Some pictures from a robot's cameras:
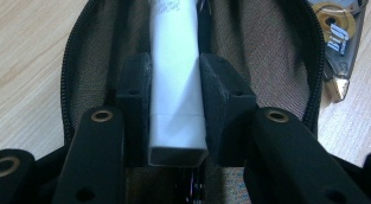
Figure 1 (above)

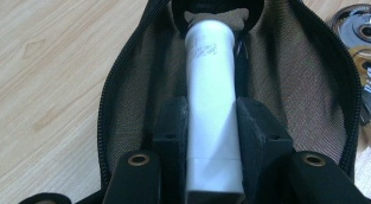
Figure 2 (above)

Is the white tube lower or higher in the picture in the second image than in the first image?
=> Lower.
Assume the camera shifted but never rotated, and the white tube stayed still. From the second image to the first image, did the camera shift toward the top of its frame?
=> No.
